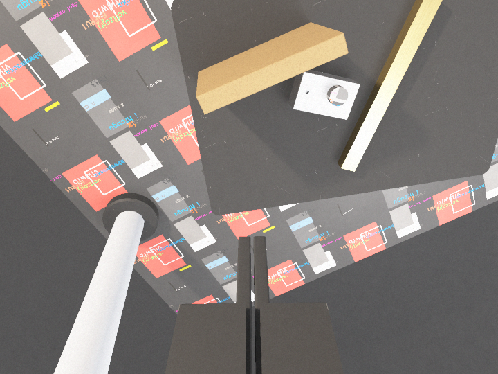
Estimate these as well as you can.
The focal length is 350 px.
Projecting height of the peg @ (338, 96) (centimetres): 1.3
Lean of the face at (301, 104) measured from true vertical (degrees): 90
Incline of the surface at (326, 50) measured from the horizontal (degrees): 0
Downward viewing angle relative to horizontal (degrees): 60
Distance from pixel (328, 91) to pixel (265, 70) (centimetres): 15.2
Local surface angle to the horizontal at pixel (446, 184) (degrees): 0
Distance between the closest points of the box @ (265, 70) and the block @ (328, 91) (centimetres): 2.8
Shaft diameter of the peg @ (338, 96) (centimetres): 2.7
